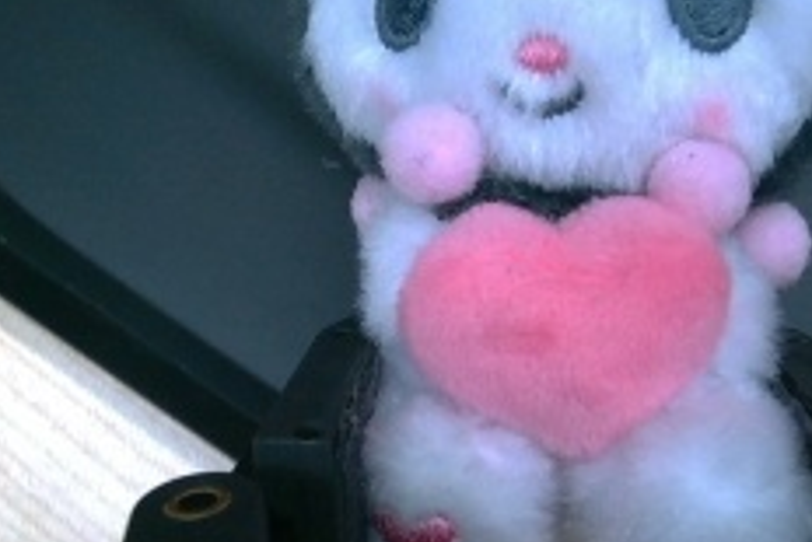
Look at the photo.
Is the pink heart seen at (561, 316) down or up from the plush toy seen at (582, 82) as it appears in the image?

down

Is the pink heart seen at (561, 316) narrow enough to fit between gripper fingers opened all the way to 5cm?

yes

